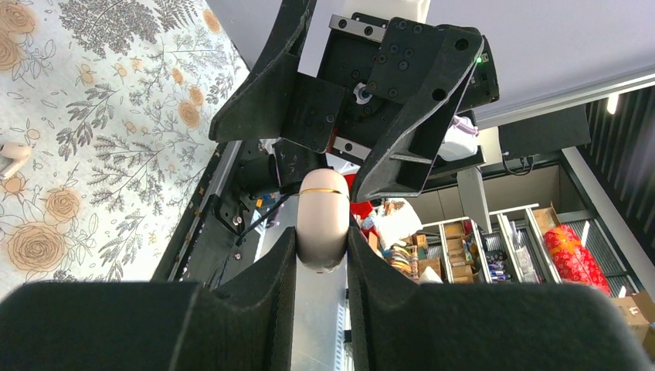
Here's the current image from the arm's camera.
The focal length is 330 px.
The lateral offset of the beige earbud at 17,151 from the gripper fingertips is 25 cm to the left.
For the fingertips to be even with the beige earbud at 17,151, the arm must advance 11 cm.
